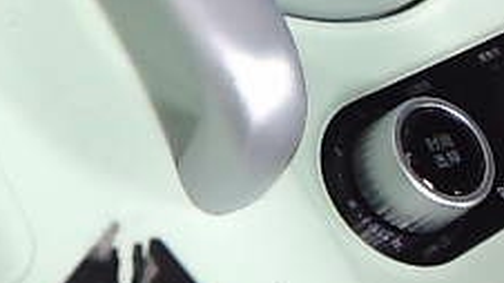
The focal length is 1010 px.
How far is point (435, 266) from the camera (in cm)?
28.6
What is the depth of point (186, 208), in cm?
22.6
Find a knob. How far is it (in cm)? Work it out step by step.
Location: (420, 159)
Edges: (369, 200), (478, 128)
Size in the image = sqrt((478 - 369)^2 + (200 - 128)^2) = 131 px
True size: about 3.9 cm
Distance = focal length * true size / size in the image = 1010 * 3.9 / 131 = 30.1 cm
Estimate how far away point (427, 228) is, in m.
0.283
